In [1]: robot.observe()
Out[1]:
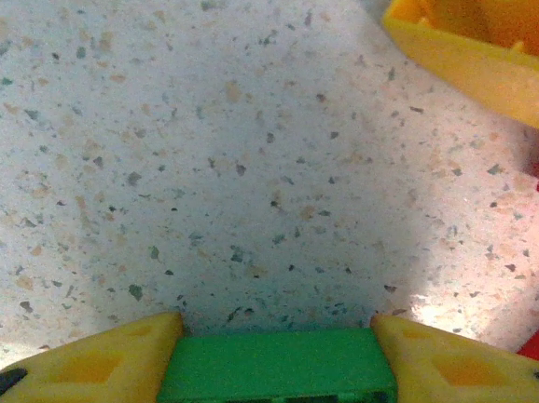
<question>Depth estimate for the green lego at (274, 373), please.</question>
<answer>7.6 cm</answer>
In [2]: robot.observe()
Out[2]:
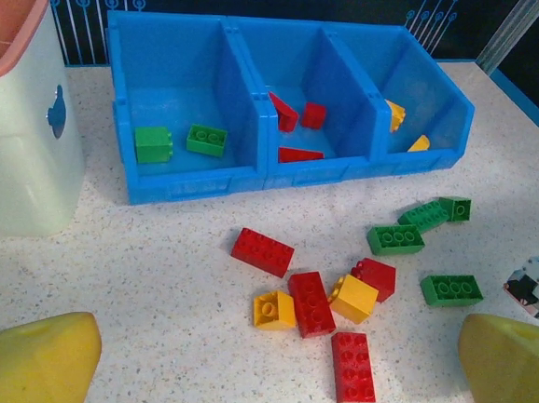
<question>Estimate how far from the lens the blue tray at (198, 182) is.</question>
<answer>39.3 cm</answer>
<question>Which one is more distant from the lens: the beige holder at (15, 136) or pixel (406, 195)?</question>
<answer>Pixel (406, 195)</answer>
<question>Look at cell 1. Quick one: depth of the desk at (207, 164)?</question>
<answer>8.1 cm</answer>
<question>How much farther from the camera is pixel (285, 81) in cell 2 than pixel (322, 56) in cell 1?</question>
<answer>52.2 cm</answer>
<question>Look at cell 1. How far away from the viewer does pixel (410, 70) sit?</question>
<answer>7.6 cm</answer>
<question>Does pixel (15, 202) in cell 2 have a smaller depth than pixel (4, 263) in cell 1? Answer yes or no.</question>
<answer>No</answer>
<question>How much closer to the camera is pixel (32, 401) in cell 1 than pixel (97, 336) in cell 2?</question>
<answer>3.6 cm</answer>
